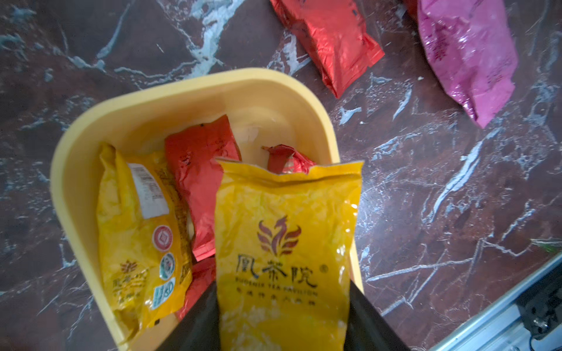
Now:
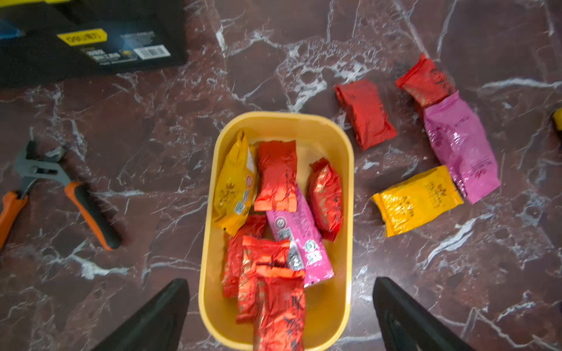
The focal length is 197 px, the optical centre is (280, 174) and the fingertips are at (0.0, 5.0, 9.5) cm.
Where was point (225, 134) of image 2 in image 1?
[64, 165]
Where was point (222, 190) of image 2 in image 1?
[116, 280]
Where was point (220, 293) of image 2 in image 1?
out of view
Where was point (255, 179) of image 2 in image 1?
[179, 217]
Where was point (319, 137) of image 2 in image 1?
[264, 100]
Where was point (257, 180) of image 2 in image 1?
[182, 213]
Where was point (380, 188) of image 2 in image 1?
[368, 144]
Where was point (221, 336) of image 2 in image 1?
out of view
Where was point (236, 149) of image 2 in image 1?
[111, 189]
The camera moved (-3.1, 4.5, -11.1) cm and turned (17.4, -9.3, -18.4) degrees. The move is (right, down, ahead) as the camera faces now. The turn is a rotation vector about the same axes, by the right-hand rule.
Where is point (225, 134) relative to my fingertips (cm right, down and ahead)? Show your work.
In image 1: (64, 165)
Lens distortion: small
With the camera's turn undone = (64, 165) rotated by (-17.4, 9.3, 18.4) degrees = (129, 168)
Disparity in x = 129 - 225 = -96 px
Pixels from centre = 129 - 280 = -151 px
Depth = (focal length * move right - pixels from centre * move ahead) / disparity = (197 * (-3.1) - (-151) * (-11.1)) / (-96) = (-610.7 - 1676.1) / (-96) = -2286.8 / (-96) = 23.8 cm
Right of the camera: about -6.7 cm
Down from the camera: about -4.6 cm
From the fingertips = (right, down, depth) - fingertips = (-6.7, -4.6, 23.8) - (0.0, 5.0, 9.5) = (-6.7, -9.6, 14.3) cm
Is that point where the fingertips would close? no
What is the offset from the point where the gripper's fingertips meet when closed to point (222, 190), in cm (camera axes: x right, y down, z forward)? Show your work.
In image 1: (116, 280)
Lens distortion: small
With the camera's turn undone = (116, 280) rotated by (-17.4, 9.3, 18.4) degrees = (107, 289)
Disparity in x = 107 - 222 = -115 px
Pixels from centre = 107 - 280 = -173 px
Depth = (focal length * move right - pixels from centre * move ahead) / disparity = (197 * (-3.1) - (-173) * (-11.1)) / (-115) = (-610.7 - 1920.3) / (-115) = -2531 / (-115) = 22.0 cm
Right of the camera: about -6.5 cm
Down from the camera: about 1.6 cm
From the fingertips = (right, down, depth) - fingertips = (-6.5, 1.6, 22.0) - (0.0, 5.0, 9.5) = (-6.5, -3.4, 12.5) cm
Is that point where the fingertips would close? no
